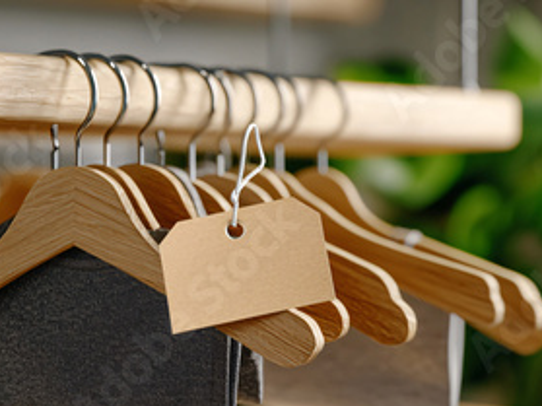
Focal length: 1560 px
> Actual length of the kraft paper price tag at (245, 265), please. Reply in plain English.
close to 12cm
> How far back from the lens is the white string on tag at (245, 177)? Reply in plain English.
About 127cm from the camera.
